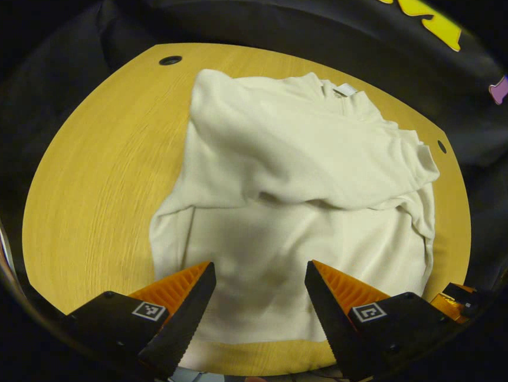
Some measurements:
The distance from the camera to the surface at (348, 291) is 9 centimeters.
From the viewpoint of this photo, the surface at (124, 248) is 17 centimeters away.
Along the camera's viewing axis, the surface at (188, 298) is 9 centimeters out.
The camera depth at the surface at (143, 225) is 18 centimeters.
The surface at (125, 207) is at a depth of 19 centimeters.
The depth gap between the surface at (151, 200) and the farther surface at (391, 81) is 16 centimeters.
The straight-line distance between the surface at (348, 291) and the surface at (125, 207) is 24 centimeters.
